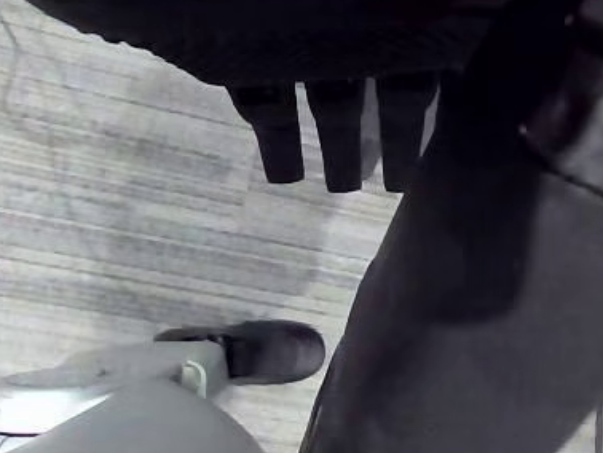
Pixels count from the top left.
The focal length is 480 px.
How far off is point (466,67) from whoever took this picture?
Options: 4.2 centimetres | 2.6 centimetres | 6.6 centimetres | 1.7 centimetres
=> 6.6 centimetres
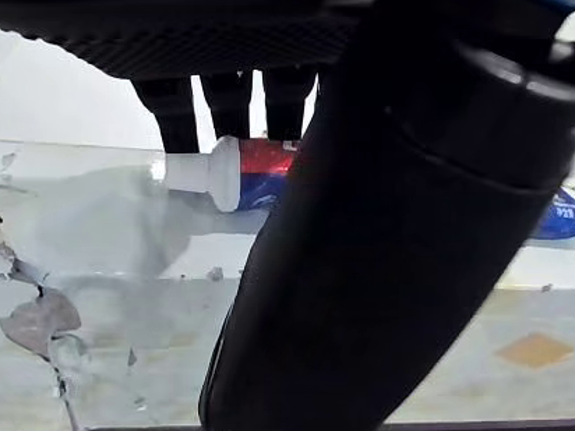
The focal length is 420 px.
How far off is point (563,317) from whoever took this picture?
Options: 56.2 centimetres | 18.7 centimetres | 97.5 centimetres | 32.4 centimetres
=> 18.7 centimetres
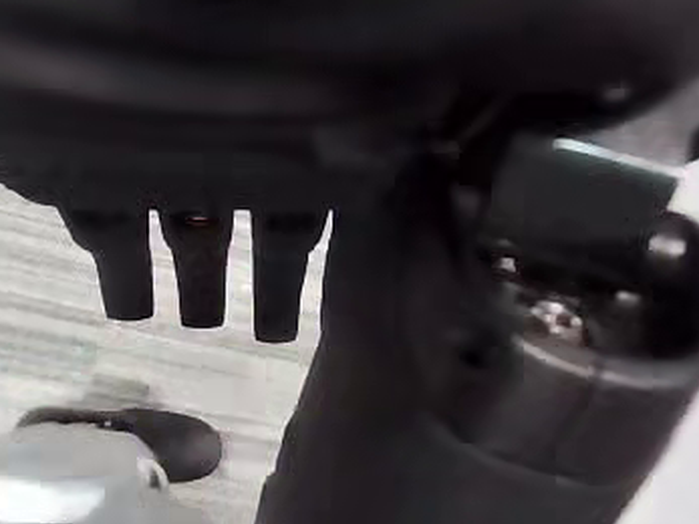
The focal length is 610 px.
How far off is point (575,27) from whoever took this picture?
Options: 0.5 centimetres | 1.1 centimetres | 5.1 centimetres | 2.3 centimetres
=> 5.1 centimetres
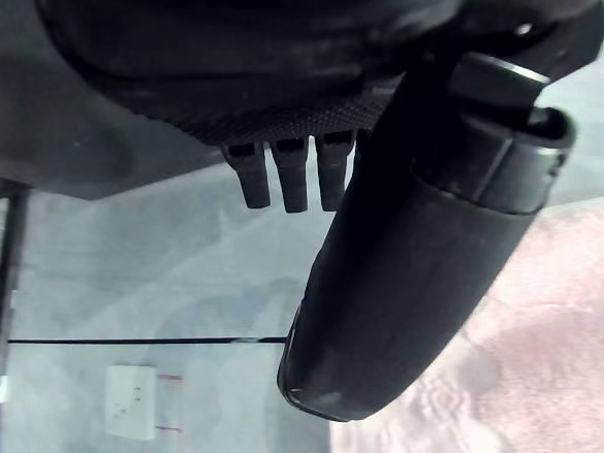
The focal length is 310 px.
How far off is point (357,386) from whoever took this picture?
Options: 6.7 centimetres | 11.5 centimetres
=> 6.7 centimetres
